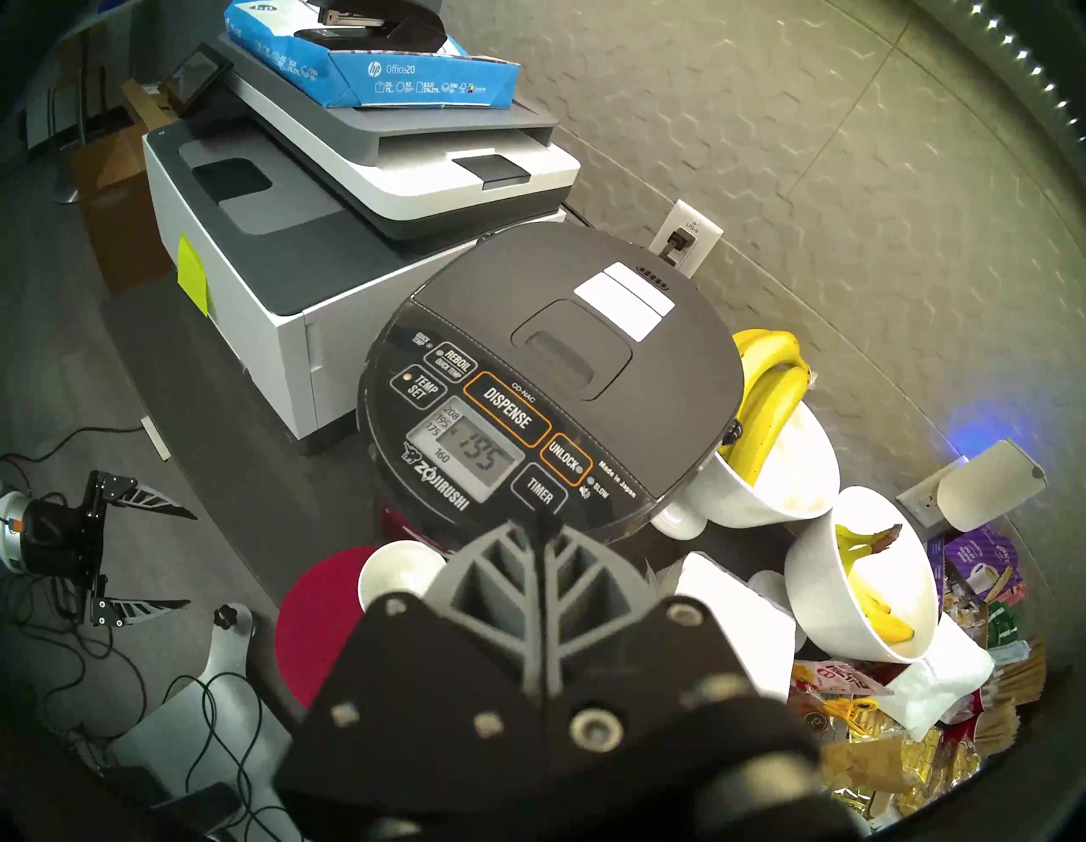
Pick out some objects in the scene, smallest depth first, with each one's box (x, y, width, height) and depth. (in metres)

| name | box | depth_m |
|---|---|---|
| blue paper ream | [225, 0, 294, 108] | 0.349 |
| white printer | [144, 36, 435, 413] | 0.366 |
| white bowl | [358, 540, 87, 72] | 0.379 |
| red round mat | [275, 546, 103, 163] | 0.381 |
| yellow banana | [865, 612, 50, 33] | 0.415 |
| white bowl | [785, 486, 155, 178] | 0.415 |
| yellow banana | [728, 365, 81, 121] | 0.435 |
| white napkin | [661, 553, 135, 149] | 0.438 |
| yellow banana | [848, 574, 43, 41] | 0.442 |
| yellow banana | [742, 331, 66, 71] | 0.451 |
| yellow banana | [718, 373, 61, 88] | 0.459 |
| white bowl | [684, 401, 156, 127] | 0.494 |

